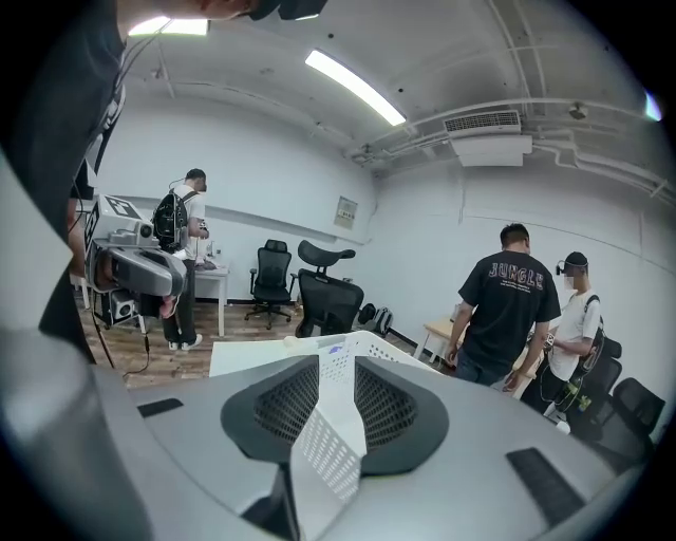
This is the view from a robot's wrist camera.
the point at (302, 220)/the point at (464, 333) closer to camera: the point at (464, 333)
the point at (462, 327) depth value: 0.79 meters
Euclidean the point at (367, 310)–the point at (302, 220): 2.04 meters
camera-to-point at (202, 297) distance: 2.10 meters
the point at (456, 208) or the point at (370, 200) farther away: the point at (370, 200)
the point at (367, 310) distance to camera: 3.01 meters
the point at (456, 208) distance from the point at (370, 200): 1.83 meters
